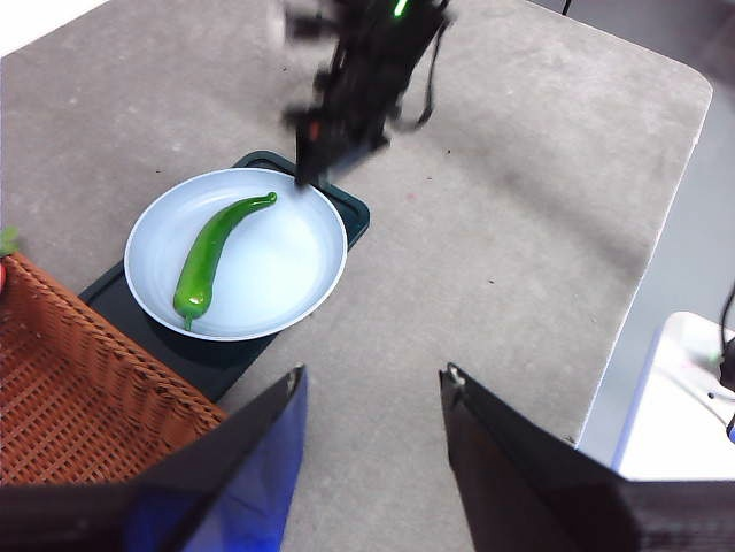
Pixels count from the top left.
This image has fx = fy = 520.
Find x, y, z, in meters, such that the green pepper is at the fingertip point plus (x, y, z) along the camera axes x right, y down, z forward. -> (-0.159, -0.008, 0.318)
